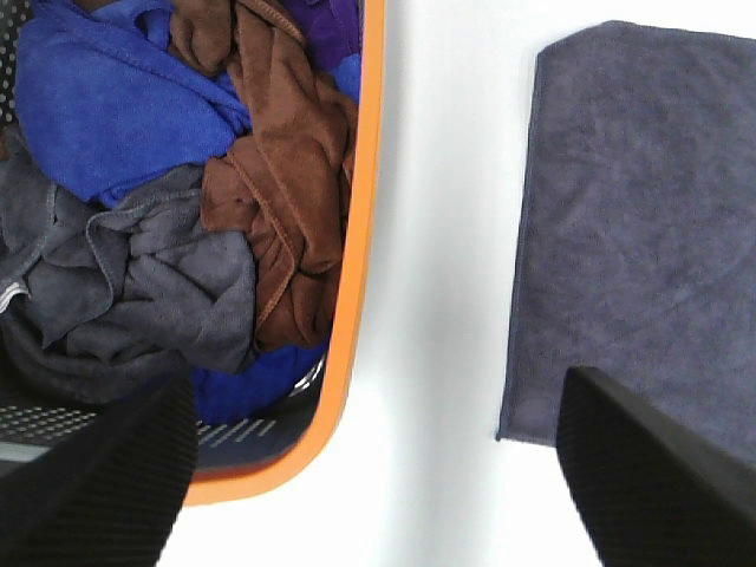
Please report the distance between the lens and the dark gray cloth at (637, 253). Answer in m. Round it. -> Somewhere near 0.44 m.
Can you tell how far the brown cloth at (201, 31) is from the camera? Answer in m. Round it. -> I'd say 0.38 m.
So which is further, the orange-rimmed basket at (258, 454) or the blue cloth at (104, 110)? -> Looks like the blue cloth.
